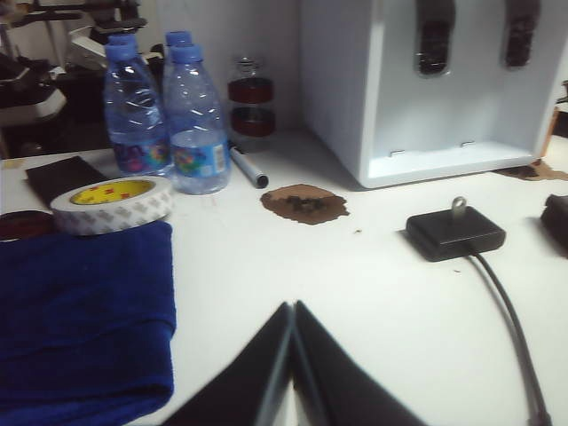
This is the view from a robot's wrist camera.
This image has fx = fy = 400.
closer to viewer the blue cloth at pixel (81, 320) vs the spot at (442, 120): blue cloth at pixel (81, 320)
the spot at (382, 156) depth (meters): 0.523
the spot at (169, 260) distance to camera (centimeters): 36.3
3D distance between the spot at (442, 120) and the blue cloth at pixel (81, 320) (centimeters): 45.3
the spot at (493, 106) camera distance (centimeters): 51.9
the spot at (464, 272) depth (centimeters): 35.0
